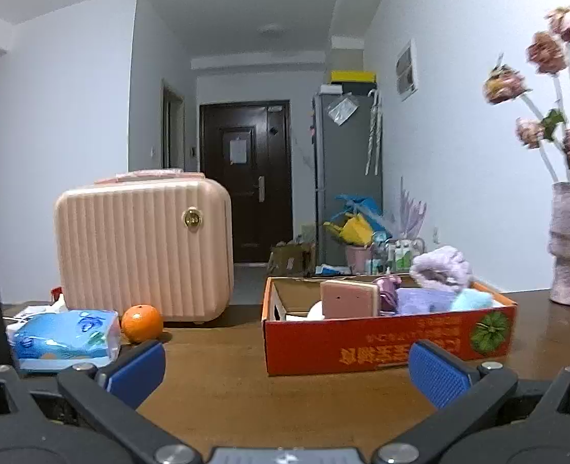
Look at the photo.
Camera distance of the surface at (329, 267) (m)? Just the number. 3.13
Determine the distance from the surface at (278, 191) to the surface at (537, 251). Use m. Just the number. 3.99
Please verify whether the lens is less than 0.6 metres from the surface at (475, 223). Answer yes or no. No.
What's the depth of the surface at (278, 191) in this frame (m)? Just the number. 4.88
